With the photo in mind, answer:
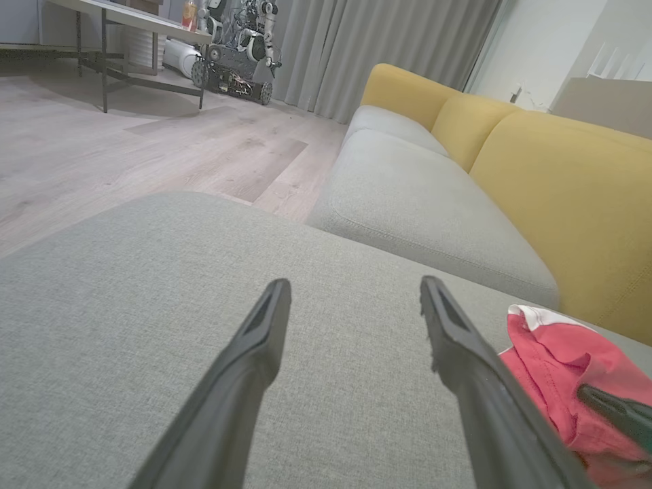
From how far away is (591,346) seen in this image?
10.40 inches

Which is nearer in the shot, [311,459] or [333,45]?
[311,459]

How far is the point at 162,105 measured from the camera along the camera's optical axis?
2143 mm

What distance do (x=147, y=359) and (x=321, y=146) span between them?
2.391 m

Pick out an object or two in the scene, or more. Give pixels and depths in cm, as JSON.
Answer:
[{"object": "yellow sofa backrest", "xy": [631, 210], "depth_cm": 60.9}, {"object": "garment", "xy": [563, 367], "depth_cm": 24.8}]

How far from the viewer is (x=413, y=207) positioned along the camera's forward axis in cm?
72.0

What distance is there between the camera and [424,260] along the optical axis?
2.100ft

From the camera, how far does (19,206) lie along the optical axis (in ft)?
3.047

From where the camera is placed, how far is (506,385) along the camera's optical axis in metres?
0.064

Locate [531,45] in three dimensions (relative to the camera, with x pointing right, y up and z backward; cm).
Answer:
(131.8, 128.4, -204.2)

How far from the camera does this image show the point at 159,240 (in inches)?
14.17

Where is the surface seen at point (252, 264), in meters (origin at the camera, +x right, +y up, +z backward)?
(-0.077, -0.021, -0.357)

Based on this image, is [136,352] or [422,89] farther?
[422,89]

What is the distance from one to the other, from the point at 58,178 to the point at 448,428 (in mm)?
1319

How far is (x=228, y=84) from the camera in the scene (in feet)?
9.887

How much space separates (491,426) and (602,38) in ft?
7.002

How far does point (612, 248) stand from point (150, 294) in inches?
31.84
